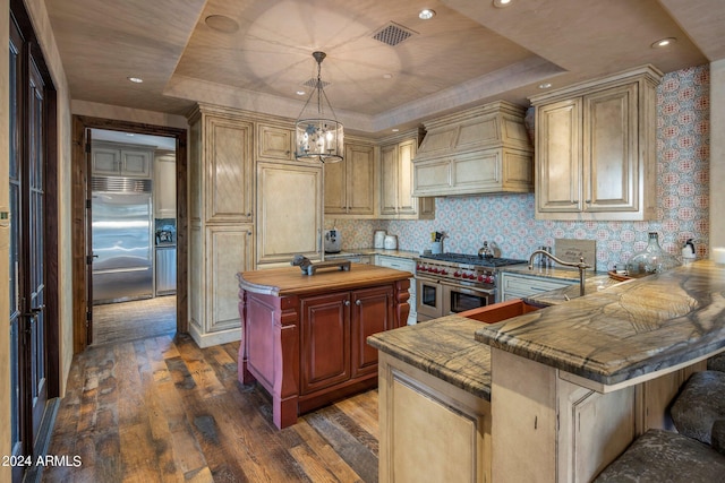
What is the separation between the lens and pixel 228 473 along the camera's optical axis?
200cm

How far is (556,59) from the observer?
8.70 ft

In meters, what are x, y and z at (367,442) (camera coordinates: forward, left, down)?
(2.27, -0.03, 1.20)

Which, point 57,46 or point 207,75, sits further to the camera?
point 207,75

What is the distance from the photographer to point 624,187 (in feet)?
9.68

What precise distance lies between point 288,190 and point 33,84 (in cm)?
245

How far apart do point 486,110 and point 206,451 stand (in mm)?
3644

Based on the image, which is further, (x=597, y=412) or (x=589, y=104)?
(x=589, y=104)

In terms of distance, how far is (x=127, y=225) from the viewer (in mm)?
6145

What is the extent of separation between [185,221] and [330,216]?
1.73 metres

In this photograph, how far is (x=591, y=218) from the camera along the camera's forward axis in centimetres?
316

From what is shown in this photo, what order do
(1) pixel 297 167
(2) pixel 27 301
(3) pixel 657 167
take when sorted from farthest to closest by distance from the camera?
(1) pixel 297 167
(3) pixel 657 167
(2) pixel 27 301

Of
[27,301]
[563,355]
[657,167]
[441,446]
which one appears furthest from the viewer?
[657,167]

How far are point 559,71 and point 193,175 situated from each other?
366cm

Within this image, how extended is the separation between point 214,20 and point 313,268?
5.91ft

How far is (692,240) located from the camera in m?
2.88

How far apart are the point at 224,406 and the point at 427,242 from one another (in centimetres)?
328

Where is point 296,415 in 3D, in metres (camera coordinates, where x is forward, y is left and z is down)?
(2.50, 0.43, 1.14)

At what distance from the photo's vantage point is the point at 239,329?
4.12 meters

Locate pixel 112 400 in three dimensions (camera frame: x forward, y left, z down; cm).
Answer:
(278, 182, 117)

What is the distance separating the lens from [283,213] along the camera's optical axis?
14.3 feet

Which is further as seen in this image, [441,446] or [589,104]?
[589,104]

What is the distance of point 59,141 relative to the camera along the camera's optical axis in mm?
2744
